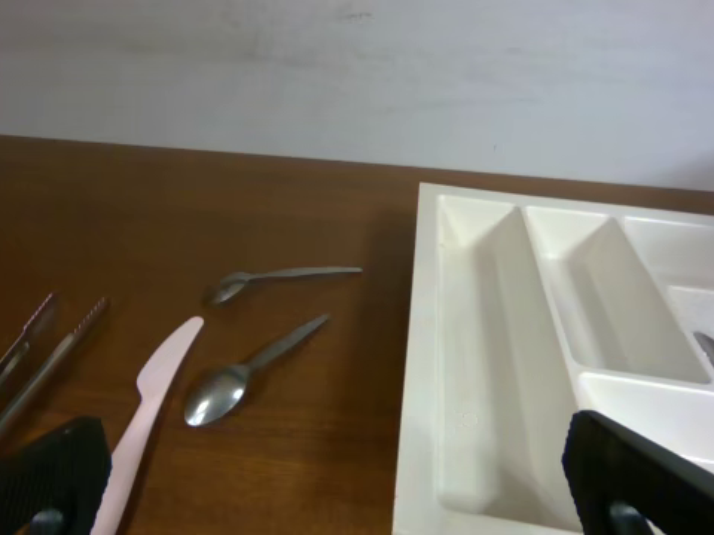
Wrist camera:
From the tips of the fingers, how far is it to the tray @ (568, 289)? Give it in centimeters. 38
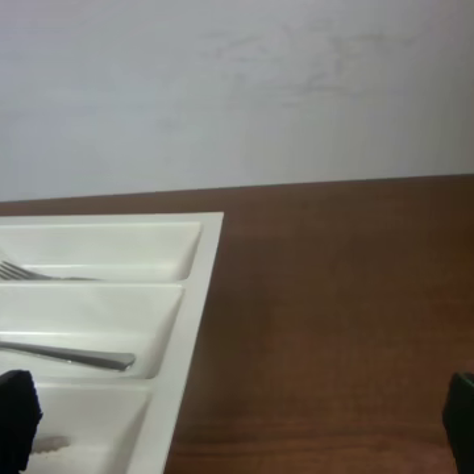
From the tips of the fingers, how far is it to the tray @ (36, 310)? Give it in centimeters. 32
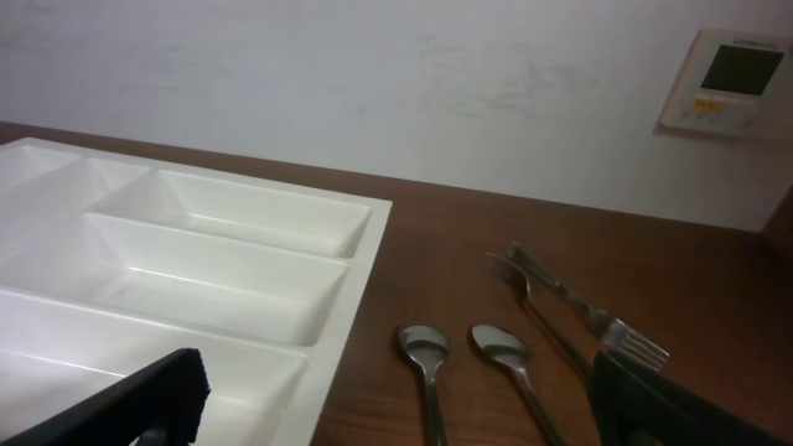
From the tips of the fingers, how far is it to the tray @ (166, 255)? Give it in centimeters. 34
